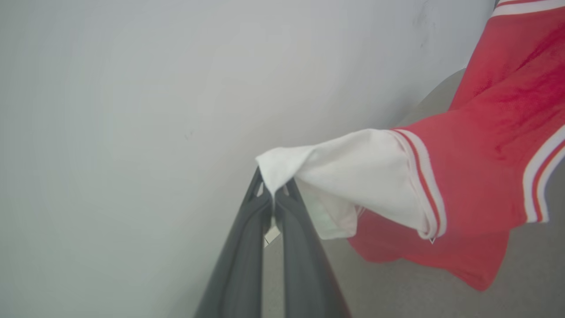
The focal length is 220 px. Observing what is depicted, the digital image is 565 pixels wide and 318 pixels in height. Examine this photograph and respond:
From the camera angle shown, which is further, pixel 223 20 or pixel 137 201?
pixel 137 201

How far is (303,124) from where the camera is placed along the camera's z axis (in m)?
0.551

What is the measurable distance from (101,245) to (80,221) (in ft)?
0.273

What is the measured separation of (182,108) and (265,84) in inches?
6.77

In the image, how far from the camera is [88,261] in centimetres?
46.7

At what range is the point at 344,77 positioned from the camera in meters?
0.539

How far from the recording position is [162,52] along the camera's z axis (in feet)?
1.143

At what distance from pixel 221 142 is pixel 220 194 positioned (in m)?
0.144

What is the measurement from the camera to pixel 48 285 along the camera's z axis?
0.450 metres

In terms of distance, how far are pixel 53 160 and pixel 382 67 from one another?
734 mm

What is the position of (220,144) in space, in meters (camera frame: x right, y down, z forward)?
(-0.137, -0.014, 0.476)

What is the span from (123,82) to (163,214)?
0.302 m

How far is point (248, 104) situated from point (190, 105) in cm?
11.5

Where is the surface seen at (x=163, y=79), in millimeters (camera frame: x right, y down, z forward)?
(-205, -122, 368)

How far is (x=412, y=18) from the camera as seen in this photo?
1.794 ft

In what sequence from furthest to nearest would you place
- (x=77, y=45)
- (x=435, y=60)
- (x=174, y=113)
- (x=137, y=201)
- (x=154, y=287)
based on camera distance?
(x=435, y=60) → (x=154, y=287) → (x=137, y=201) → (x=174, y=113) → (x=77, y=45)

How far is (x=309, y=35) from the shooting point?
44.6cm

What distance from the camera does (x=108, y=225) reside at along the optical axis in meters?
0.449

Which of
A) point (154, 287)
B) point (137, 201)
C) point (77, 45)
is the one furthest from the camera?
point (154, 287)

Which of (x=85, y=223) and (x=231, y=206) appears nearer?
(x=85, y=223)

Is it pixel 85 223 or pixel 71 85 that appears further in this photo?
pixel 85 223

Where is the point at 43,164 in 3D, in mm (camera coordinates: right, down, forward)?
(-404, 23, 343)

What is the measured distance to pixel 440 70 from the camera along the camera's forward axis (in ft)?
2.289
